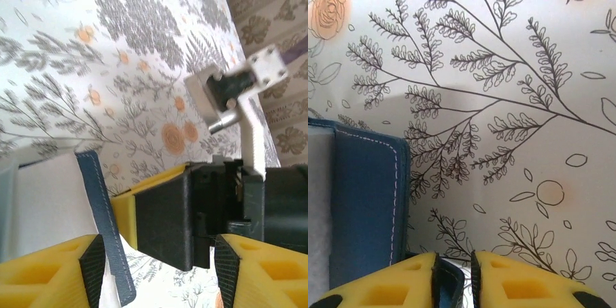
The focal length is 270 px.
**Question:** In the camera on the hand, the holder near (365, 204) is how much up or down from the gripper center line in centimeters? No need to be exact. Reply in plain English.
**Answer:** Shift 2 centimetres up to line up.

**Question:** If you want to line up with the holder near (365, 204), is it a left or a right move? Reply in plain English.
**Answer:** Should be left.

